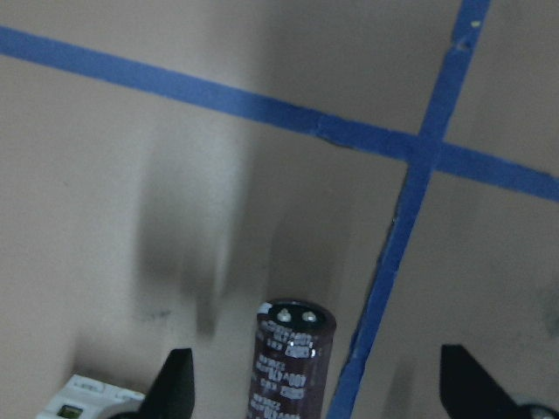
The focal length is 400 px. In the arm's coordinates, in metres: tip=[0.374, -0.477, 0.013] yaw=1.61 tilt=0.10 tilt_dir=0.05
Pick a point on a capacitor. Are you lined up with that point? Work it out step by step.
Capacitor: pixel (293, 361)
Going straight down, the gripper lands at: (313, 355)
Error right in the picture ≈ -0.009 m
Error up in the picture ≈ 0.008 m
Picture right, in the arm's axes = (cos(yaw), sin(yaw)) = (cos(1.61), sin(1.61)) = (-0.039, 0.999)
Picture up, in the arm's axes = (-sin(yaw), cos(yaw)) = (-0.999, -0.039)
Move = error right × picture right + error up × picture up = -0.009 × (-0.039, 0.999) + 0.008 × (-0.999, -0.039) = (-0.008, -0.009) m
Goal = tip + move = (0.374, -0.477) + (-0.008, -0.009) = (0.366, -0.486) m
Length of the move = √((-0.008)² + (-0.009)²) = 0.012 m
Lined up (within 0.02 m)? 0.012 < 0.02, so yes
